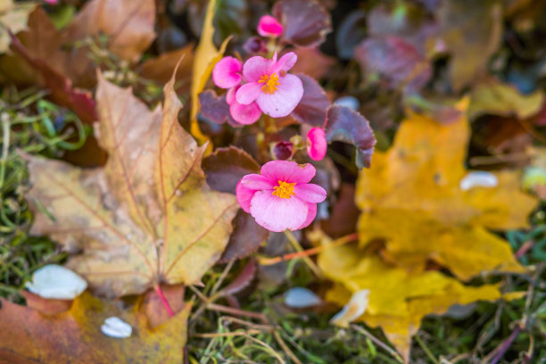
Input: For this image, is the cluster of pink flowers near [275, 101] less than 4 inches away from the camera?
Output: No.
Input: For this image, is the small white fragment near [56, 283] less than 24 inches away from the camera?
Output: Yes.
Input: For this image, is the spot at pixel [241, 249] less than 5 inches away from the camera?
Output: No.
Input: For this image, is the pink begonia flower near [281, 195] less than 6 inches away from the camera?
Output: No.
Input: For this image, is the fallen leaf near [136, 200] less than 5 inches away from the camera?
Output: No.
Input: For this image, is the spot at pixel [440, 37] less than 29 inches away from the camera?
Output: Yes.
